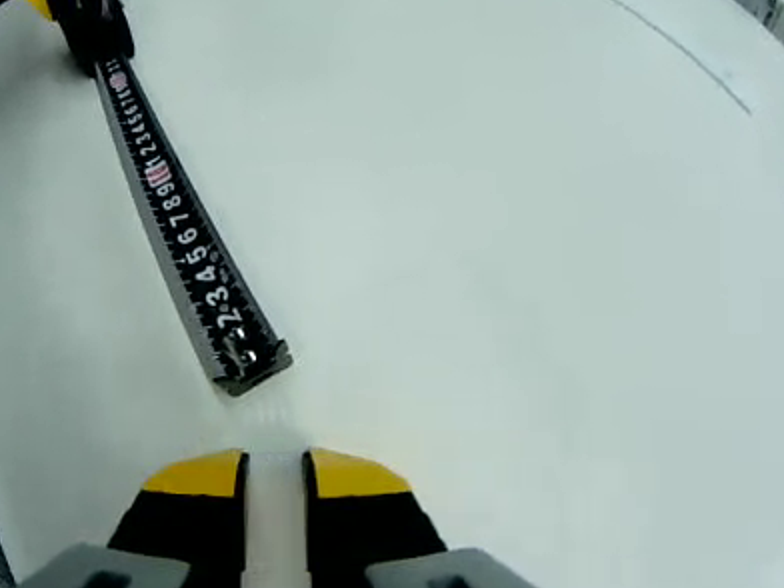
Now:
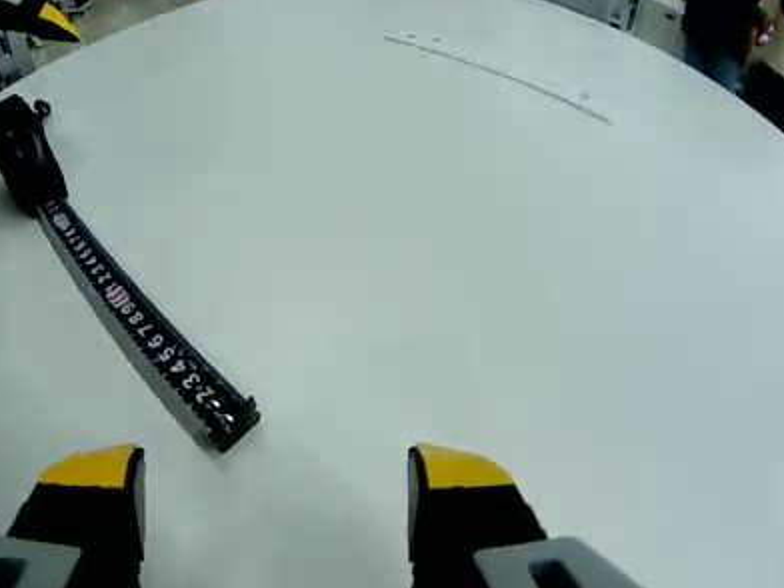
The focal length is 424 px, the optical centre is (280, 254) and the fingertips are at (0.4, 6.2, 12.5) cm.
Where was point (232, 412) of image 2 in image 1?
[256, 350]
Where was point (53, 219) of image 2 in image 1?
[109, 78]
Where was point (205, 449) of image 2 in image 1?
[214, 389]
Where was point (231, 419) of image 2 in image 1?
[253, 358]
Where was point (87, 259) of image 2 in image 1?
[134, 125]
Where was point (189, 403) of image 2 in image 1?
[206, 325]
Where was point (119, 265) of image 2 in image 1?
[167, 136]
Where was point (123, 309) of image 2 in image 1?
[159, 189]
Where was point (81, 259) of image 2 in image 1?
[128, 124]
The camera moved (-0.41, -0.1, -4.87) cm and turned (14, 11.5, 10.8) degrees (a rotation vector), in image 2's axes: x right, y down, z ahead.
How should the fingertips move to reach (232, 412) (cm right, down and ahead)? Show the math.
Same point in image 1: (256, 350)
Lens distortion: too large to triangulate
Estimated depth ≈ 16.8 cm
Right of the camera ≈ -2.0 cm
Down from the camera ≈ 6.6 cm
Offset = (right, down, depth) - fingertips = (-2.0, 6.6, 16.8) - (0.4, 6.2, 12.5) = (-2.4, 0.4, 4.3) cm
Between the fingers? no
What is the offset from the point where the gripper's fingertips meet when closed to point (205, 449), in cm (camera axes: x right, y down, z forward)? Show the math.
Same point in image 1: (214, 389)
Lens distortion: too large to triangulate
Estimated depth ≈ 17.2 cm
Right of the camera ≈ -3.4 cm
Down from the camera ≈ 8.6 cm
Offset = (right, down, depth) - fingertips = (-3.4, 8.6, 17.2) - (0.4, 6.2, 12.5) = (-3.8, 2.4, 4.7) cm
Between the fingers? no
